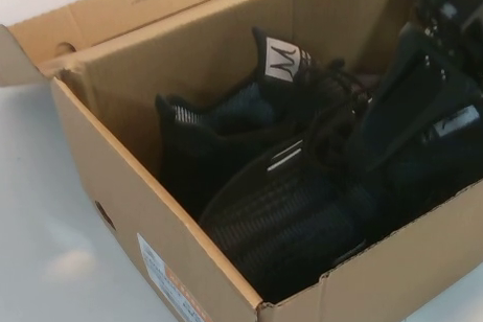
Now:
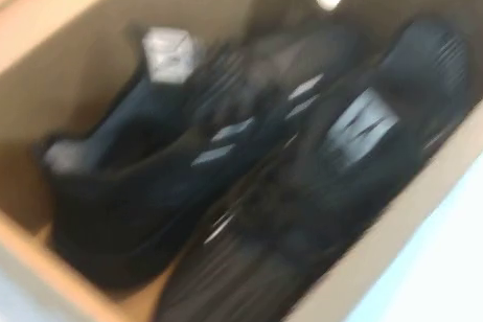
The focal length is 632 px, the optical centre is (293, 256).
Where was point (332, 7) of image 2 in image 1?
hidden
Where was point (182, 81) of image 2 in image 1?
[291, 78]
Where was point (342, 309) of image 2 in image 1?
[400, 300]
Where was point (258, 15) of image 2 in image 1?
[366, 56]
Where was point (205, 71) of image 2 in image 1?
[313, 74]
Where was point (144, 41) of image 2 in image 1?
[268, 36]
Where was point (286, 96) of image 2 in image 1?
hidden
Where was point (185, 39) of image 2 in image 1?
[302, 46]
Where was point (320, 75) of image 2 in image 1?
hidden
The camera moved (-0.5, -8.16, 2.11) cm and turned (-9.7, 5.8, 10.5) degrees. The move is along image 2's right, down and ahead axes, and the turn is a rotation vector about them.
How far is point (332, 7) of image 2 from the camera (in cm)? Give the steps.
In image 1: hidden, so can't triangulate
Depth by eye ≈ 49.9 cm
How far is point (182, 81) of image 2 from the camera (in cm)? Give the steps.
In image 1: (291, 78)
Lens distortion: small
With the camera's turn undone = (291, 78) rotated by (9.7, -5.8, -10.5) degrees = (180, -36)
Disparity in y = -36 − 81 = -117 px
Pixels from centre = -36 − 256 = -292 px
Depth = (focal length × move down − pixels from centre × move ahead) / disparity = (632 × (-8.16) − (-292) × 2.11) / (-117) = (-5157.12 − (-616.12)) / (-117) = -4541 / (-117) = 38.8 cm
